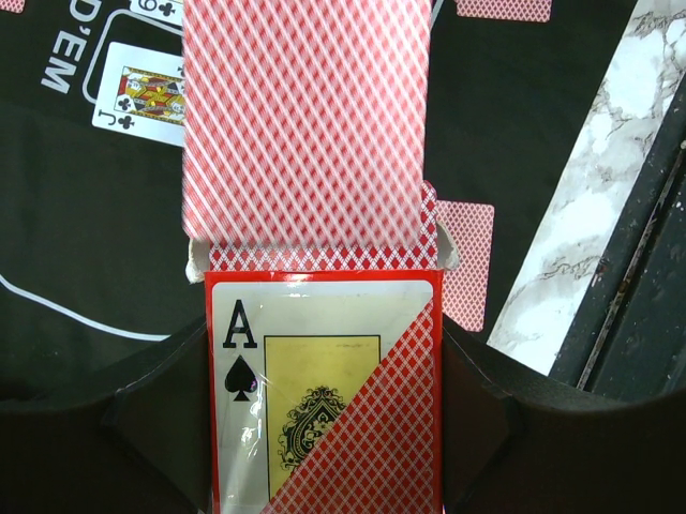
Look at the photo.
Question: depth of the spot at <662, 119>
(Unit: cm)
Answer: 28.0 cm

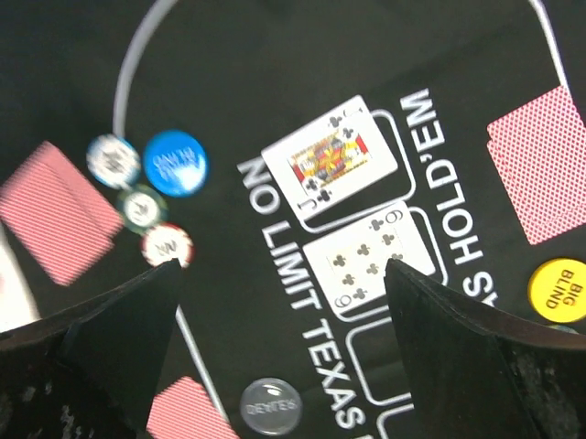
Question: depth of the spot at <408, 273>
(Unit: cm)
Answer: 12.5 cm

